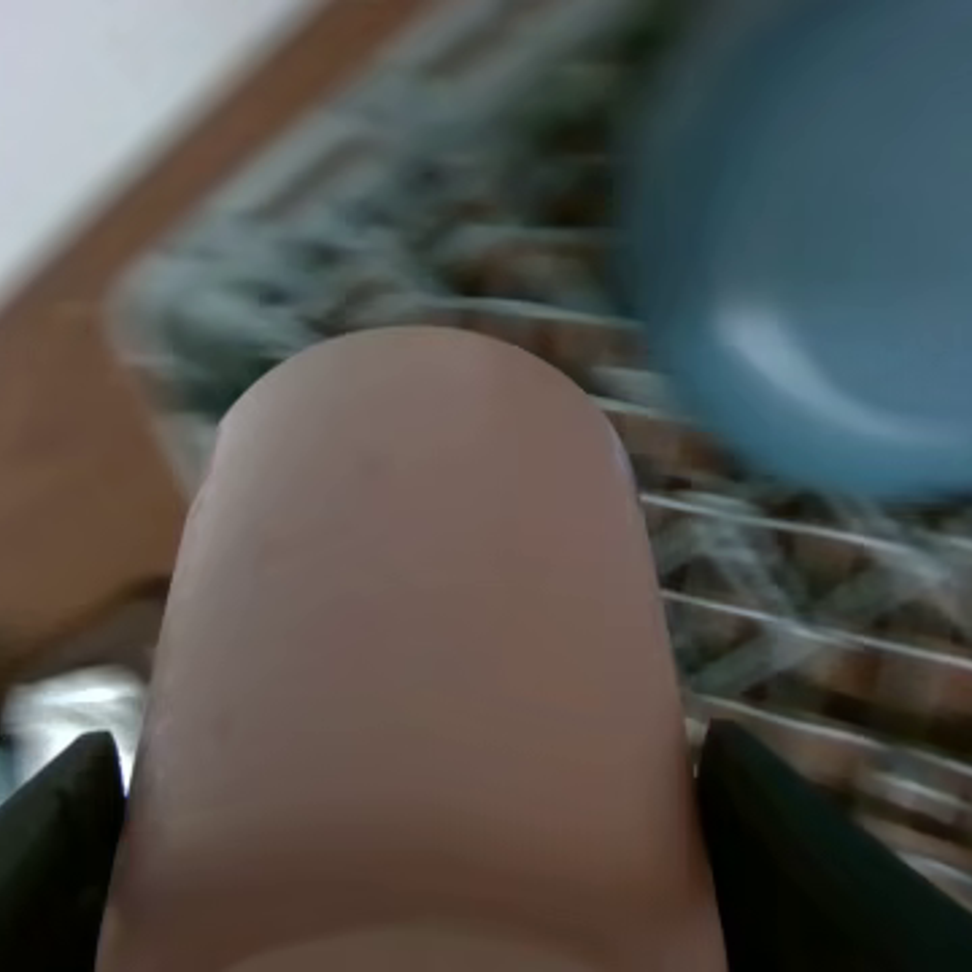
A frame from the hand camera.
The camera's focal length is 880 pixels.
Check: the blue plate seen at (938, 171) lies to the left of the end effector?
no
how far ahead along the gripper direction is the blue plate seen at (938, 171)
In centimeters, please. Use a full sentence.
Counting only the direction the gripper points, the blue plate seen at (938, 171) is ahead of the jaw tips by 19.2 centimeters.
